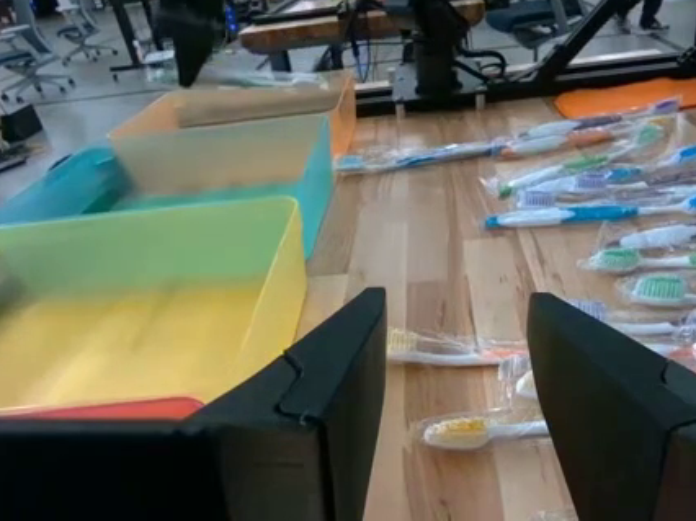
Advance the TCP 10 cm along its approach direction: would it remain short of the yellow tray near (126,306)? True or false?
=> True.
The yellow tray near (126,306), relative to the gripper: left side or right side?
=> Should be left.
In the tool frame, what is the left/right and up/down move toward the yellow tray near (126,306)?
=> Move the gripper 23.9 cm to the left and 14.4 cm down.
